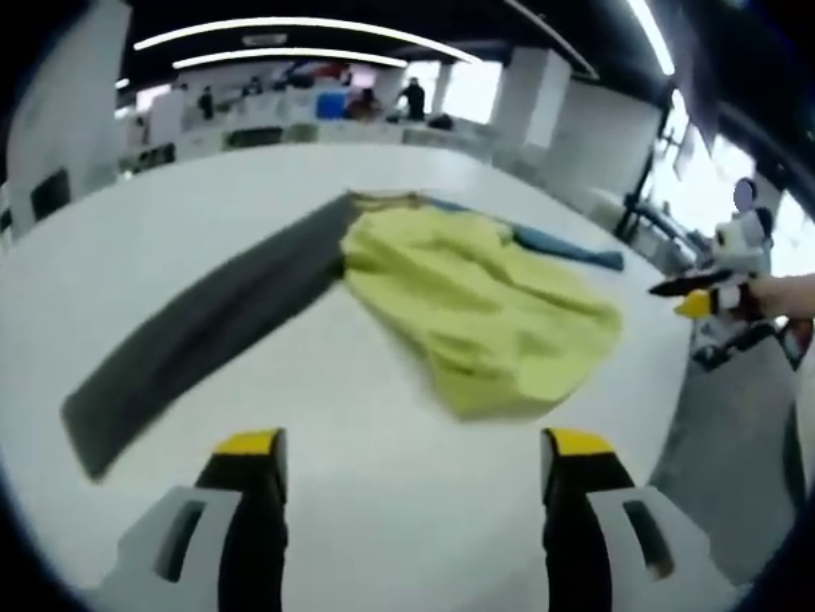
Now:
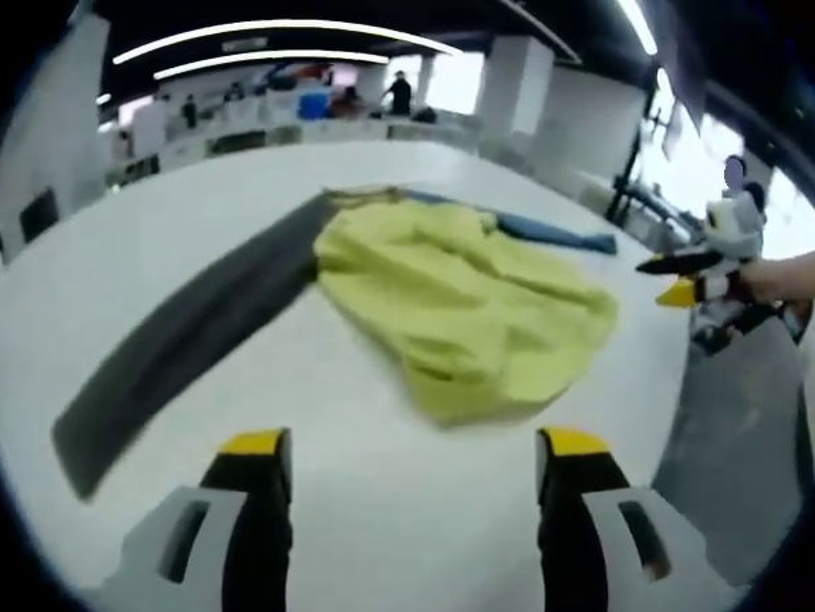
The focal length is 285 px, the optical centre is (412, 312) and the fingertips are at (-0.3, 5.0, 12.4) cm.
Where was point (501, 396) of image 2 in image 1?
[517, 392]
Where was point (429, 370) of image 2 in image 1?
[453, 366]
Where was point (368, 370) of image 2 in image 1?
[393, 365]
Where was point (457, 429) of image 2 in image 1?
[475, 422]
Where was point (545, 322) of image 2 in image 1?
[556, 330]
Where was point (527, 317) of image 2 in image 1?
[539, 323]
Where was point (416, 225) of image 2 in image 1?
[436, 231]
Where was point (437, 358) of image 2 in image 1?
[460, 356]
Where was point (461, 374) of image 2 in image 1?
[481, 371]
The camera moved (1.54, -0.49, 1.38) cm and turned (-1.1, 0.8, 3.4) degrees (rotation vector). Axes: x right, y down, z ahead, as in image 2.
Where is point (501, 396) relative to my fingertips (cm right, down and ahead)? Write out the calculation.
Same point in image 1: (517, 392)
Lens distortion: too large to triangulate
Depth by eye ≈ 17.2 cm
Right of the camera ≈ 5.8 cm
Down from the camera ≈ 5.4 cm
Offset = (right, down, depth) - fingertips = (5.8, 5.4, 17.2) - (-0.3, 5.0, 12.4) = (6.1, 0.4, 4.8) cm
Between the fingers? no
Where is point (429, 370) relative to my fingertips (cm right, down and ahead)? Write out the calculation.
Same point in image 1: (453, 366)
Lens distortion: small
Without the rotation = (453, 366) rotated by (1.1, -0.8, -3.4) degrees = (452, 358)
Shift in x = 452 - 429 = 23 px
Pixels from centre = 452 - 412 = 40 px
Depth = (focal length * move right - pixels from centre * move ahead) / shift = (285 * 1.54 - 40 * 1.38) / 23 = (438.9 - 55.2) / 23 = 383.7 / 23 = 16.7 cm
Right of the camera = (x - centre x) * depth / focal length = (429 - 412) * 16.7 / 285 = 1.0 cm
Down from the camera = (y - centre y) * depth / focal length = (370 - 312) * 16.7 / 285 = 3.4 cm
Offset = (right, down, depth) - fingertips = (1.0, 3.4, 16.7) - (-0.3, 5.0, 12.4) = (1.3, -1.6, 4.3) cm
Between the fingers? no
